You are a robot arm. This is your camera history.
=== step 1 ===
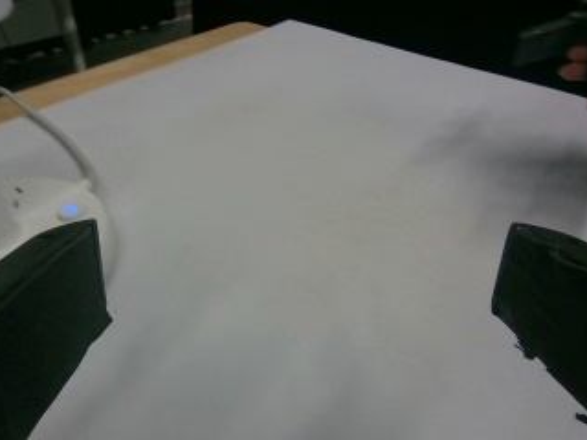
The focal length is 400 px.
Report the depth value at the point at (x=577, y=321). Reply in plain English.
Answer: The distance between the camera and the point at (x=577, y=321) comes out to 73 mm.
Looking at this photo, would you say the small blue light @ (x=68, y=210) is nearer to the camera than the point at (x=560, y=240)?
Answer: No.
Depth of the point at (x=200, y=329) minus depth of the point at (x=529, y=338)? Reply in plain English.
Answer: How much farther the point at (x=200, y=329) is than the point at (x=529, y=338) from the camera: 129 mm.
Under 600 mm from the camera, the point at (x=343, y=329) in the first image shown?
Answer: Yes.
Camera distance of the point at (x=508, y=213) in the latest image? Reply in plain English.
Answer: The distance between the camera and the point at (x=508, y=213) in the latest image comes out to 321 mm.
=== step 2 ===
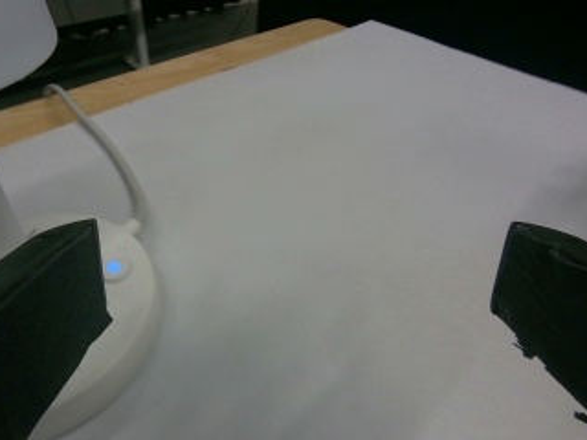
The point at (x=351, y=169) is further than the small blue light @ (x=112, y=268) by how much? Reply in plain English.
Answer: The offset in depth of the point at (x=351, y=169) relative to the small blue light @ (x=112, y=268) is 135 mm.
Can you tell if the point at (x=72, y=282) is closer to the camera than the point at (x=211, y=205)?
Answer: Yes.
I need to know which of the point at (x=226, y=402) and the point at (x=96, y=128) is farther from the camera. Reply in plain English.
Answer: Between the point at (x=226, y=402) and the point at (x=96, y=128), the more distant from the lens is the point at (x=96, y=128).
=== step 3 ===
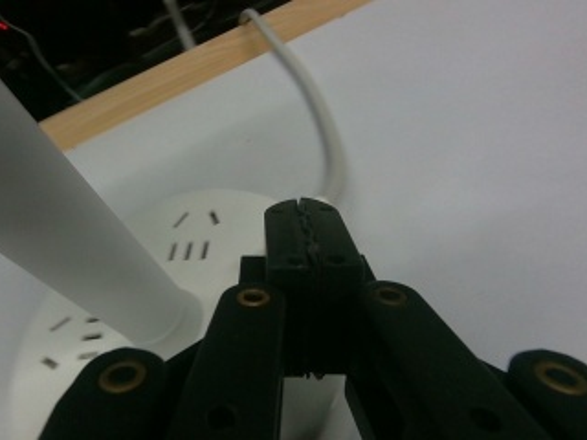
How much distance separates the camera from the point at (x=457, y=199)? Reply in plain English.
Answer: The image puts the point at (x=457, y=199) at a depth of 165 mm.
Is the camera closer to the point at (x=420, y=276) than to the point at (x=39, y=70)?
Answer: Yes.
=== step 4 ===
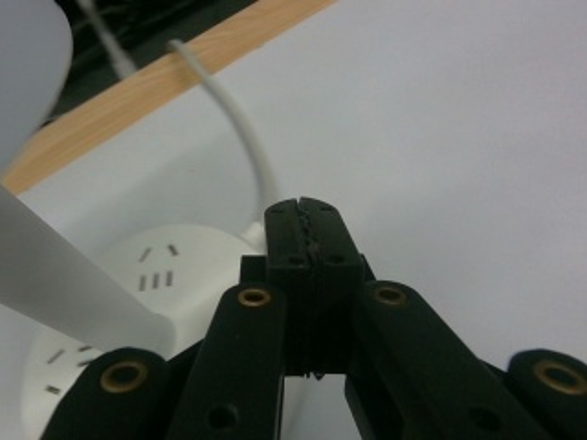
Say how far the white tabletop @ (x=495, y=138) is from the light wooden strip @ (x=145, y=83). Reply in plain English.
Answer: Going straight from the white tabletop @ (x=495, y=138) to the light wooden strip @ (x=145, y=83) covers 273 mm.
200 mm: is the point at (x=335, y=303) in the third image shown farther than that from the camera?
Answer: No.
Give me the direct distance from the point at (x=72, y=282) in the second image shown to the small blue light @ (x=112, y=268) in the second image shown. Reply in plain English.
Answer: The estimated distance from the small blue light @ (x=112, y=268) in the second image shown to the point at (x=72, y=282) in the second image shown is 125 mm.
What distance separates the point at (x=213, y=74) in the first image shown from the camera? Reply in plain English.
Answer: The camera depth at the point at (x=213, y=74) in the first image shown is 465 mm.
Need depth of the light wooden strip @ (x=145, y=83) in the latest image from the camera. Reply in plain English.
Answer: The distance from the camera to the light wooden strip @ (x=145, y=83) in the latest image is 335 mm.
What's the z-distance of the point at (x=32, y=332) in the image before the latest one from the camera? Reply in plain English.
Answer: In camera coordinates, the point at (x=32, y=332) in the image before the latest one has a depth of 133 mm.
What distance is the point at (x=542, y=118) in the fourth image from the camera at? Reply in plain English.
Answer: The point at (x=542, y=118) in the fourth image lies at roughly 219 mm from the camera.
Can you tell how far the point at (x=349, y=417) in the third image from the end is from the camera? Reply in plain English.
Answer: The estimated depth of the point at (x=349, y=417) in the third image from the end from the camera is 186 mm.
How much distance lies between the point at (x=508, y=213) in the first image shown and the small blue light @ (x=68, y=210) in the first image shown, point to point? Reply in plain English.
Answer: The Euclidean distance from the point at (x=508, y=213) in the first image shown to the small blue light @ (x=68, y=210) in the first image shown measures 314 mm.
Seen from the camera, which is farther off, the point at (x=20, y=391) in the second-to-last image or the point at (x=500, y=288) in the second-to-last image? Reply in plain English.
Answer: Measured from the camera, the farther of the point at (x=20, y=391) in the second-to-last image and the point at (x=500, y=288) in the second-to-last image is the point at (x=500, y=288) in the second-to-last image.
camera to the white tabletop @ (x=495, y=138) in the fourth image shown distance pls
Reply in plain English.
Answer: In camera coordinates, the white tabletop @ (x=495, y=138) in the fourth image shown has a depth of 218 mm.
